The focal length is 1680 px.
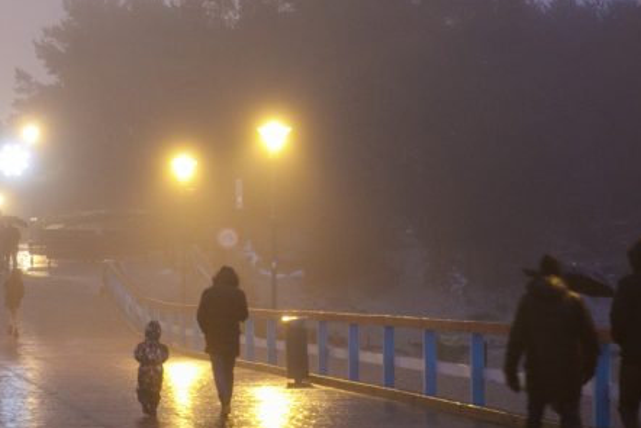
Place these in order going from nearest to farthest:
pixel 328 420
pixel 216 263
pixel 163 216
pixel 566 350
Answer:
pixel 566 350 → pixel 328 420 → pixel 216 263 → pixel 163 216

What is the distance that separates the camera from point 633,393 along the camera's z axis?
37.2 ft

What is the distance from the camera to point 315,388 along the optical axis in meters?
22.8

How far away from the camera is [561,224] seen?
2519 inches

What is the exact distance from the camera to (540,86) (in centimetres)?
6498

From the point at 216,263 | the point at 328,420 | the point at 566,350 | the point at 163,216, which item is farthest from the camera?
the point at 163,216

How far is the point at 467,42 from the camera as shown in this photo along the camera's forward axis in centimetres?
6446

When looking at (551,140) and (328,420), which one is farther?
(551,140)

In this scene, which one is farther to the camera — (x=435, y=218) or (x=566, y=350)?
(x=435, y=218)

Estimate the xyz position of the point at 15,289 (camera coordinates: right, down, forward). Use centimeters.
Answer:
(-709, 176, 3882)

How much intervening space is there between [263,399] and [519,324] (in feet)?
29.3

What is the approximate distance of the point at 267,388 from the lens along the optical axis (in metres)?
22.9

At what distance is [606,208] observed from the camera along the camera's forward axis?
211ft

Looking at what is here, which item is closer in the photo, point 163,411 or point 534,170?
point 163,411

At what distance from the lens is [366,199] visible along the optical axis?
60.4m

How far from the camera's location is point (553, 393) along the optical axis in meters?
11.7

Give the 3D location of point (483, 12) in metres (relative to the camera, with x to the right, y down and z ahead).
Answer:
(6.62, -8.19, 68.55)

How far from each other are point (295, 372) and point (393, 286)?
3817 centimetres

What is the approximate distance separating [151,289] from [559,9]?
28.8 m

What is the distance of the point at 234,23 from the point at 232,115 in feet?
44.0

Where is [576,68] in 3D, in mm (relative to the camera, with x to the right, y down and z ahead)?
(10093, -5729, 66869)

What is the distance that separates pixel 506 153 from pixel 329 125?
22.1ft

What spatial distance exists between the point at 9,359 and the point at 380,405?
47.6 ft
